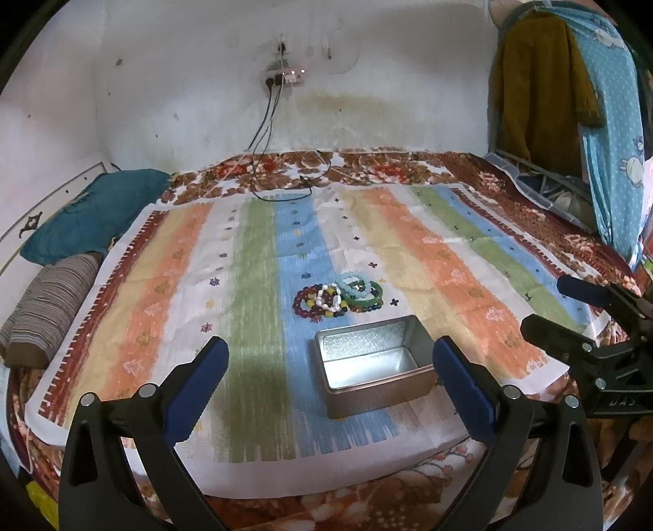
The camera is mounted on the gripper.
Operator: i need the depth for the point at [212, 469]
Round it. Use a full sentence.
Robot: The z-distance from the camera to the point at [212, 469] is 19 cm.
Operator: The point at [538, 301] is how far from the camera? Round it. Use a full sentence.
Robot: The point at [538, 301] appears at a camera distance of 42 cm.
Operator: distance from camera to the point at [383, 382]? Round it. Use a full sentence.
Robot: The estimated depth of the point at [383, 382] from the camera is 24 cm.
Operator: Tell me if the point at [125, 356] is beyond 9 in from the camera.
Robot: Yes
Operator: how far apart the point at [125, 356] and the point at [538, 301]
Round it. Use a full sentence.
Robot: The vector from the point at [125, 356] to the point at [538, 301] has a length of 83 cm.
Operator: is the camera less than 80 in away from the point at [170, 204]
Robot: Yes
